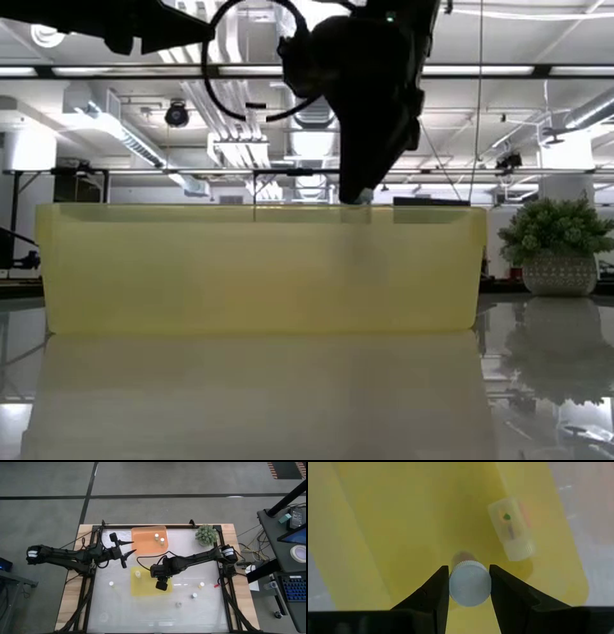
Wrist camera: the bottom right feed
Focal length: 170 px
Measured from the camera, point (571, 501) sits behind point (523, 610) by 12.9 cm.
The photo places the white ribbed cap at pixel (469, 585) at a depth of 9.7 cm.
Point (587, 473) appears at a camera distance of 19.6 cm.
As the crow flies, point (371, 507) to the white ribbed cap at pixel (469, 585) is 15.3 cm.
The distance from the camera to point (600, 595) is 20.5 cm.
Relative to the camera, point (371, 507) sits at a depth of 18.7 cm.
